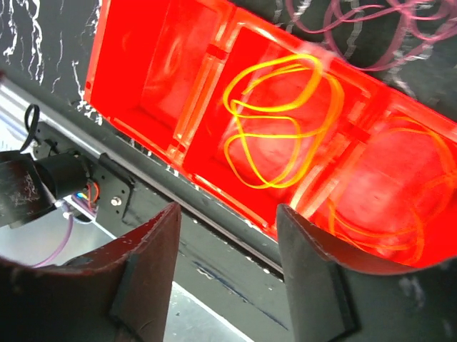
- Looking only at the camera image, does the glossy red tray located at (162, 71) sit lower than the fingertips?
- no
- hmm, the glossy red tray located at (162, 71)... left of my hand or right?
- left
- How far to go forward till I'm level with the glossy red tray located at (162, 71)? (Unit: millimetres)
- ~224 millimetres
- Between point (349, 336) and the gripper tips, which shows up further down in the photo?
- point (349, 336)
